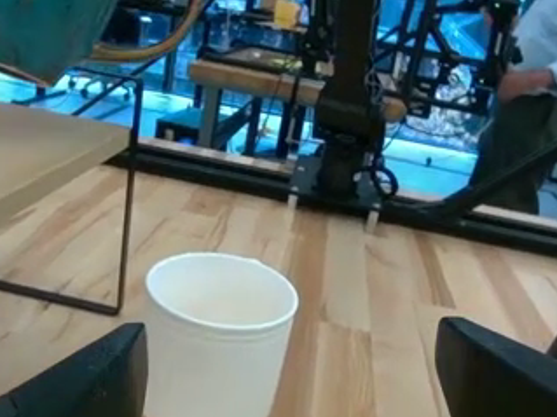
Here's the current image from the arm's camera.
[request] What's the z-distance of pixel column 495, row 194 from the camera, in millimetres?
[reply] 751
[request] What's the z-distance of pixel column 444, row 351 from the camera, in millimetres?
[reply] 105
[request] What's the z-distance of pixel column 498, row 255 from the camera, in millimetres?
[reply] 729
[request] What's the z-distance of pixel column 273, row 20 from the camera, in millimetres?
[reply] 2760
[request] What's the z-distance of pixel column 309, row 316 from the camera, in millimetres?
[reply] 494
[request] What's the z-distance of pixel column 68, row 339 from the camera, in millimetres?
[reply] 394
